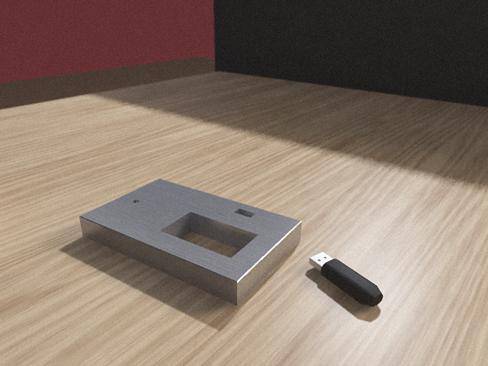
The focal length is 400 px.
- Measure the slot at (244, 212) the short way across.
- 7 millimetres
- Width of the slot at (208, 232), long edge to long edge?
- 32 millimetres
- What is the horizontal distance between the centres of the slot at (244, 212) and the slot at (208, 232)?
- 37 millimetres
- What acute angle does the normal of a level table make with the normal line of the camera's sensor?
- 66 degrees
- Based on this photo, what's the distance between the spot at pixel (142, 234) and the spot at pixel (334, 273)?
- 125 millimetres
